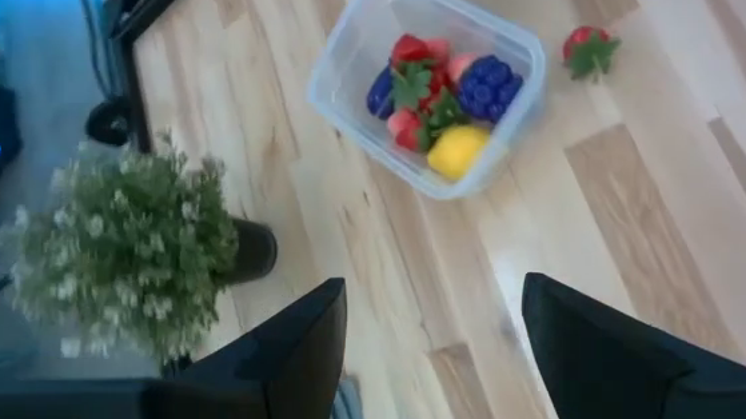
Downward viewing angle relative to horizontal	57 degrees
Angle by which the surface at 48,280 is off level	27 degrees
